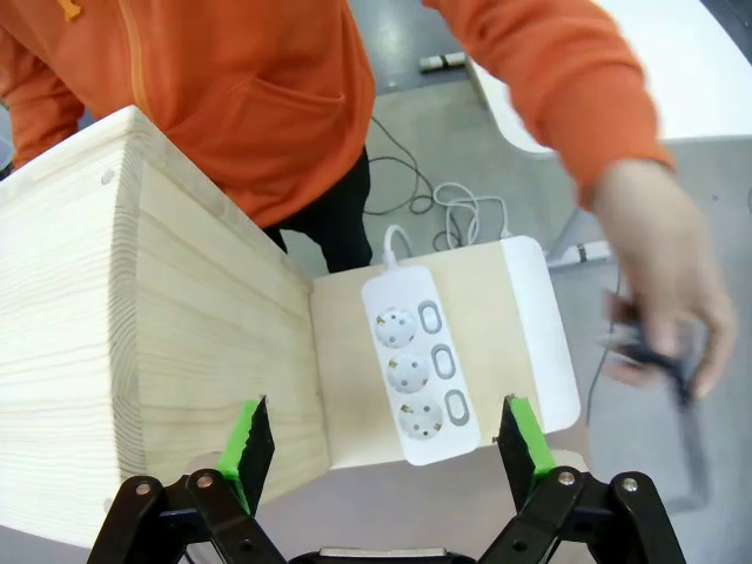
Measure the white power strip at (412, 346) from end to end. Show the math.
Real size ≈ 17.7 cm
Edge pixels: (389, 269), (447, 457)
Apparent size = √((447 - 389)² + (457 - 269)²) = 197 px
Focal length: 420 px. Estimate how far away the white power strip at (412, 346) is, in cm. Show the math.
Depth = focal length × real size / apparent size = 420 × 17.7 / 197 = 37.7 cm
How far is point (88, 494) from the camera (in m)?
0.12
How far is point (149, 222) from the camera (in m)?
0.18
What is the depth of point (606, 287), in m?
1.30
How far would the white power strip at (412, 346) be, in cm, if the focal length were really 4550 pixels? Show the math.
Depth = focal length × real size / apparent size = 4550 × 17.7 / 197 = 408.8 cm
